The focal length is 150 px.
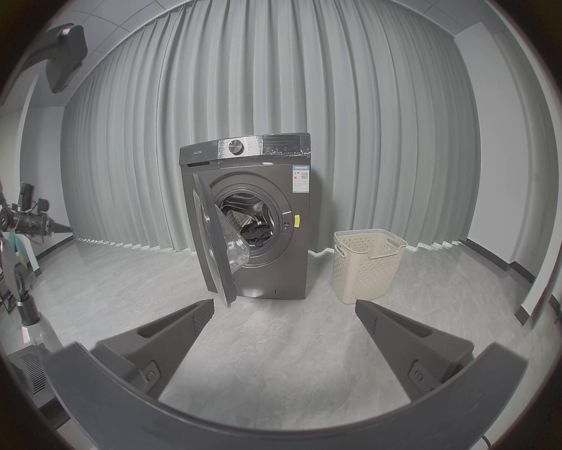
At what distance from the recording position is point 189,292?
0.853 metres

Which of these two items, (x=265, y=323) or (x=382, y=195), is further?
(x=382, y=195)

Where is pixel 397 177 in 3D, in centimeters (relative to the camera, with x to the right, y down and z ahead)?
(96.9, -39.3, 105.0)

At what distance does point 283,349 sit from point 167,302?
29.27 inches

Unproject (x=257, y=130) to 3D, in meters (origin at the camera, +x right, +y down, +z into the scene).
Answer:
(-0.182, -0.698, 1.018)

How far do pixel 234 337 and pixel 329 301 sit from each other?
1.757ft

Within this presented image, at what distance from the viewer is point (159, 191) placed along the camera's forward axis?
115.9 centimetres

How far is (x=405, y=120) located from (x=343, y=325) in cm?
154.5

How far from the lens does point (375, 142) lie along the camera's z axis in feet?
3.180

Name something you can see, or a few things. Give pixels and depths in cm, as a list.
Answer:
- basket (366, 264): 66.1 cm

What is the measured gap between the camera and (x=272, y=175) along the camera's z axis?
0.595 meters

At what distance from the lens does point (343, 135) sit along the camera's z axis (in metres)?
0.990

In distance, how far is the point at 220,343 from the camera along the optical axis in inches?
21.71

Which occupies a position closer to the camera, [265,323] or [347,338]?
[347,338]

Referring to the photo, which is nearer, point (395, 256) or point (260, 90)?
point (395, 256)

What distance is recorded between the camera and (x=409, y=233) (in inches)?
47.52

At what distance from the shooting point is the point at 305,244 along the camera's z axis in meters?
0.688

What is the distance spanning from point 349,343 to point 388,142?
1.375 metres
